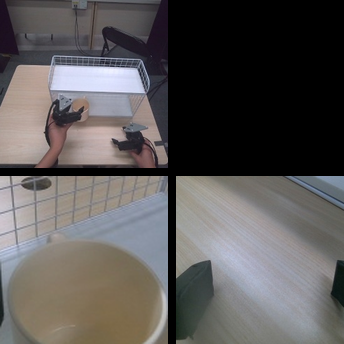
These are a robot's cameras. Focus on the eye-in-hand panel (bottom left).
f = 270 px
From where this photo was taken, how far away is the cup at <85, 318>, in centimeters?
~20.4 cm
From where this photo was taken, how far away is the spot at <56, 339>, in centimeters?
~20.5 cm
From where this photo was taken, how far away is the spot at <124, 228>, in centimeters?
~33.8 cm
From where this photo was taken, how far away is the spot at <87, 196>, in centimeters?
~41.0 cm
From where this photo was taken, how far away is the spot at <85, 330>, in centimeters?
~20.8 cm
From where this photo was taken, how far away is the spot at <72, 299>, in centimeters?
~19.2 cm
